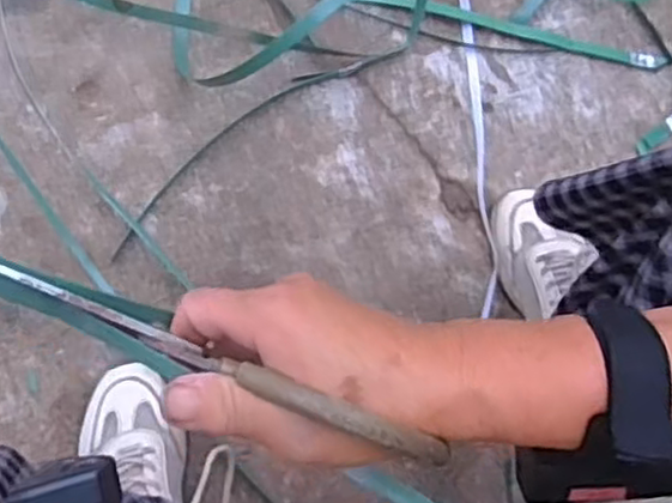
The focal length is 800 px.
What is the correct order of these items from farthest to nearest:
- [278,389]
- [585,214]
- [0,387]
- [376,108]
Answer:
[376,108]
[0,387]
[585,214]
[278,389]

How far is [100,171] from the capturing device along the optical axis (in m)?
0.798

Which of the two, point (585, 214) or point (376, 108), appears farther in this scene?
point (376, 108)

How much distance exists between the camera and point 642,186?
0.568 m

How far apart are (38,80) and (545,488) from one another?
0.651 m

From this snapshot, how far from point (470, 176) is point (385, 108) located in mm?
115

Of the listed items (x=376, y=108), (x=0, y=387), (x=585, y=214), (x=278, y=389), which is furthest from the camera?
(x=376, y=108)

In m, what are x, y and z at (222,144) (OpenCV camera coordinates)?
(-0.121, -0.115, 0.827)

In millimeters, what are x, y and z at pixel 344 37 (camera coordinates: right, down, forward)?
(9, -240, 868)

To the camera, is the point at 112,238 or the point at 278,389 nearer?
the point at 278,389

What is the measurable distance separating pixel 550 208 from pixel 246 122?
32.8cm

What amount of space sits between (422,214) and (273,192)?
156 mm

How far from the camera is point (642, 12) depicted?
0.919 metres

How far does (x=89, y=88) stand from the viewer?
819 mm

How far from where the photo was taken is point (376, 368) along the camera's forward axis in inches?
12.74

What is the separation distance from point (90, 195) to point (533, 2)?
53.9 cm

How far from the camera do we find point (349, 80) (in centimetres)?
85.9

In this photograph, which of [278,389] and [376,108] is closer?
[278,389]

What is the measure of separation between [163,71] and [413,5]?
292mm

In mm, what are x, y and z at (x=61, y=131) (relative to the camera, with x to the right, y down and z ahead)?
(-287, -126, 801)

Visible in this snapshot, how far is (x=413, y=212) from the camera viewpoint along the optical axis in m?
0.841

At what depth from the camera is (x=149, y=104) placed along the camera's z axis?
2.713 feet

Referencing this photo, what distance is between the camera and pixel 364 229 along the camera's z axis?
0.829 metres
